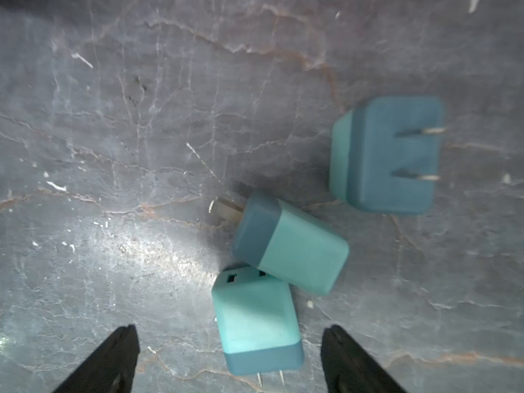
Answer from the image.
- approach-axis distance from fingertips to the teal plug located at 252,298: 3 cm
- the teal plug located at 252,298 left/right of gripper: right
